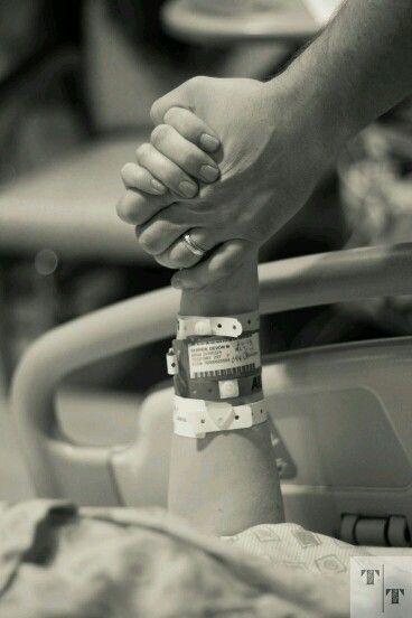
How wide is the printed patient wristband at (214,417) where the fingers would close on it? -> 2.1 centimetres
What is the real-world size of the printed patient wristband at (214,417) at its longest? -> 6.4 centimetres
